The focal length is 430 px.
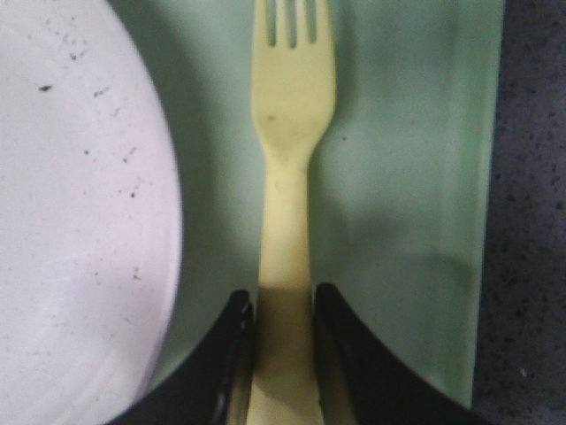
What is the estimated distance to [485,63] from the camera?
125 mm

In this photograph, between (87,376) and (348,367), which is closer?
(348,367)

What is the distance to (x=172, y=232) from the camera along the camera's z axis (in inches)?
4.73

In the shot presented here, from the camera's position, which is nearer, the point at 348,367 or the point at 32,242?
the point at 348,367

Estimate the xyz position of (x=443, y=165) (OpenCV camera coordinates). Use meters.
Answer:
(0.049, -0.011, 0.131)

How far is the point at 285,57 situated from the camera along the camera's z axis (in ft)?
0.394

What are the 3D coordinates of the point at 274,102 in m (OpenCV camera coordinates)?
(-0.002, -0.027, 0.120)

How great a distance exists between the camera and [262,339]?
10.5 centimetres

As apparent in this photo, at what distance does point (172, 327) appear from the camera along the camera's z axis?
5.45 inches

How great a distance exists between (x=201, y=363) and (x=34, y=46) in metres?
0.116

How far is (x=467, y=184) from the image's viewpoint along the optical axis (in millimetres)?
125

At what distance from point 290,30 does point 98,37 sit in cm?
5.7

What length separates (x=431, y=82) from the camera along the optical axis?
0.434 ft

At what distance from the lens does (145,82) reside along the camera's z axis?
12.2 cm

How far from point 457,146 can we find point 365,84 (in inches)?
1.29

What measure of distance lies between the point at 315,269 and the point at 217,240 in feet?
0.105
